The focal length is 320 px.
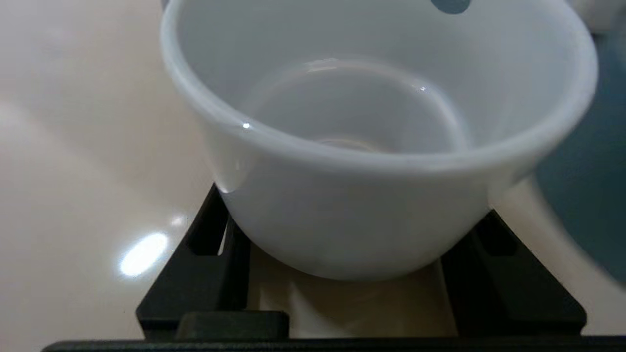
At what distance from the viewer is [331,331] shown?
9.8 cm

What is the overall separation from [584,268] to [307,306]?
0.096 meters

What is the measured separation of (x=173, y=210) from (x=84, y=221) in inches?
1.24

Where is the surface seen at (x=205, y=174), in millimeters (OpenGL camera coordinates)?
(-43, 1, -124)

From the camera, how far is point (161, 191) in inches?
4.74

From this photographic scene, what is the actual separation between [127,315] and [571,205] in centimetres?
15.3

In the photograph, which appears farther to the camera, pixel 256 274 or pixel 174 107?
pixel 174 107

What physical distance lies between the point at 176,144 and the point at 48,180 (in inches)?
1.92

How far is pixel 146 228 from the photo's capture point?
4.43 inches

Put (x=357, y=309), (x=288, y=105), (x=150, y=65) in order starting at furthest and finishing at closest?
(x=150, y=65) > (x=288, y=105) > (x=357, y=309)

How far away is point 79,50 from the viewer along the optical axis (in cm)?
16.2

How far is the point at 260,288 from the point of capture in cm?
10.4

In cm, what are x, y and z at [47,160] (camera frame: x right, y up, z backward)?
(-10.8, 0.6, -12.7)

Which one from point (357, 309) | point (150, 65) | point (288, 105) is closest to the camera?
point (357, 309)

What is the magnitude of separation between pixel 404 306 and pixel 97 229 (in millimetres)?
109

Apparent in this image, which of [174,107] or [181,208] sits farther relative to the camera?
[174,107]

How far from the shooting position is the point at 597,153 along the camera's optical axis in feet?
0.329

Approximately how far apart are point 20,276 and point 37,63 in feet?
0.365

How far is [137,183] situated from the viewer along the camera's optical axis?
122 millimetres

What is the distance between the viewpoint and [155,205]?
0.117m

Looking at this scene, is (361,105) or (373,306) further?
(361,105)

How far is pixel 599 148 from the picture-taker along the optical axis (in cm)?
10.0

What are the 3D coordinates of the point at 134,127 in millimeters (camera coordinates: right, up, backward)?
(-78, 21, -136)
